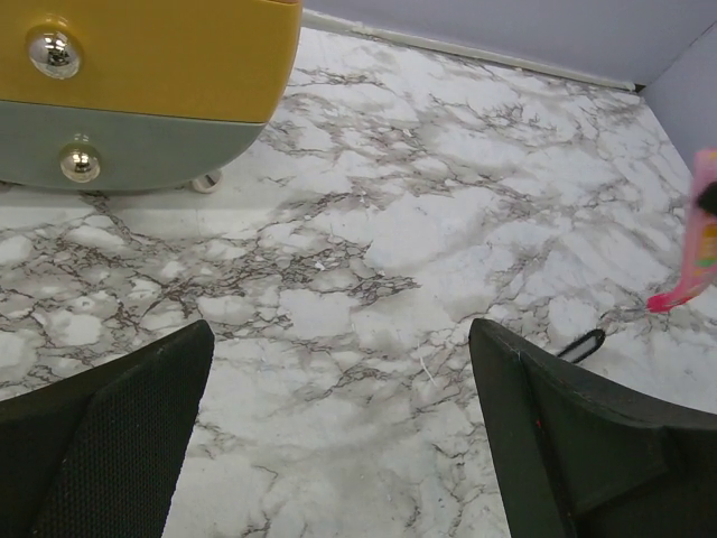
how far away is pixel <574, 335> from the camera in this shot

0.43 m

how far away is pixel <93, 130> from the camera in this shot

0.25 m

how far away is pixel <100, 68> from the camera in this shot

0.22 m

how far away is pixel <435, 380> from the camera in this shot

0.35 m

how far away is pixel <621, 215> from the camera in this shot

0.56 m

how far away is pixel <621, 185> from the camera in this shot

0.59 m

